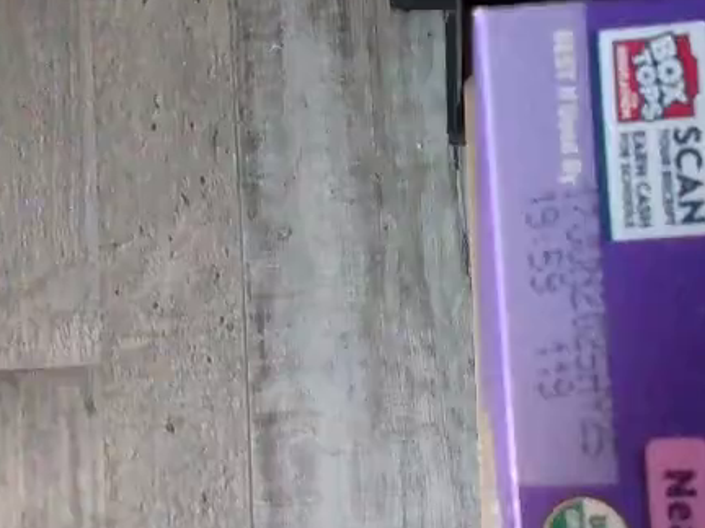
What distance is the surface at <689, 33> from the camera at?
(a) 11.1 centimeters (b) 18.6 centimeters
(a)
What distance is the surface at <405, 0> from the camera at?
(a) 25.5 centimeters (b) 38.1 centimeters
(b)
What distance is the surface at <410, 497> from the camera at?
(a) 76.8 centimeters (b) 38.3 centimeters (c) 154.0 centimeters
(b)
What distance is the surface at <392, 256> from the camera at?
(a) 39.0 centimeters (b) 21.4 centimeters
(a)
